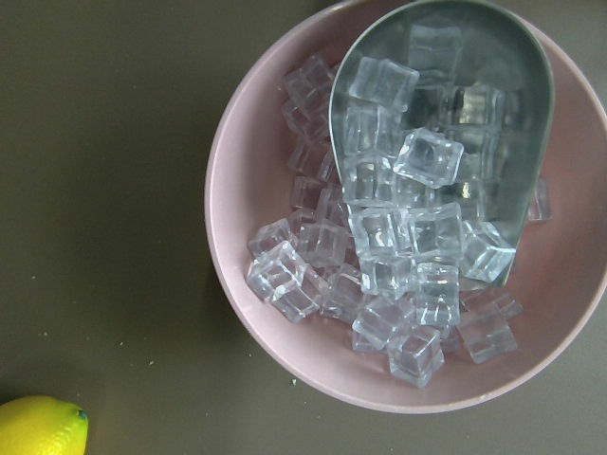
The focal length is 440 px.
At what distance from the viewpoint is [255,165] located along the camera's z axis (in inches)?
9.87

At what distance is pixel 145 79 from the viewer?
11.72 inches

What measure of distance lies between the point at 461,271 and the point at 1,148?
30.3 centimetres

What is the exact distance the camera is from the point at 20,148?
296 mm

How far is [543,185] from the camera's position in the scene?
254 millimetres

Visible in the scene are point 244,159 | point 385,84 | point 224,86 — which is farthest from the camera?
point 224,86

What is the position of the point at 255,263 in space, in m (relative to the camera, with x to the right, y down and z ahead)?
(-0.027, 0.021, 0.243)

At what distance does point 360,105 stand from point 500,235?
3.70 inches

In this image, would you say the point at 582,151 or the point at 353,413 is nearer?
the point at 582,151

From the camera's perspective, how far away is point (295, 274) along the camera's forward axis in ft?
0.76

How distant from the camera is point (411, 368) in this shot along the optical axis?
228 millimetres

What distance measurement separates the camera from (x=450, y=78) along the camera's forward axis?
216mm

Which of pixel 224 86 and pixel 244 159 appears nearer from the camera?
pixel 244 159

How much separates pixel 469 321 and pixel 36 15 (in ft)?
1.10

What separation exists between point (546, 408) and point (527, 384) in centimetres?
2.3

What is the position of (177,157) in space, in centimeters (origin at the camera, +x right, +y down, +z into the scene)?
(-8.7, -4.7, 30.0)

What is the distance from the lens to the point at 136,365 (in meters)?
0.30

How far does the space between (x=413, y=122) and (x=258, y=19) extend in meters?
0.15

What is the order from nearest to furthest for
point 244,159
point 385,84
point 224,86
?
point 385,84, point 244,159, point 224,86

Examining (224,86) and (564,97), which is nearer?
(564,97)

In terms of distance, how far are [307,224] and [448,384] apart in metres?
0.11

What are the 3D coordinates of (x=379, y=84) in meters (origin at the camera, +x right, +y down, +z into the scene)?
(0.036, -0.069, 0.213)

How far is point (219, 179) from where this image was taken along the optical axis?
20.9 cm
